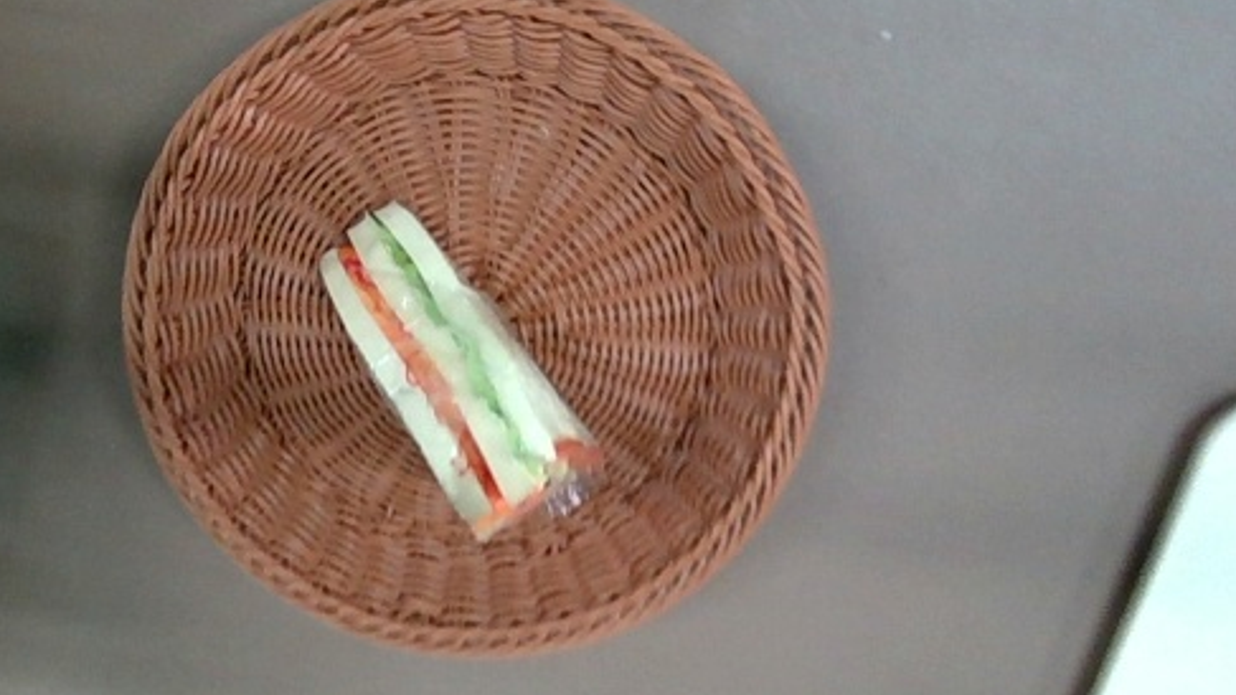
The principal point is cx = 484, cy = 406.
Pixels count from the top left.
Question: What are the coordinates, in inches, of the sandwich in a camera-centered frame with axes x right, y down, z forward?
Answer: (0.2, 0.4, 14.1)

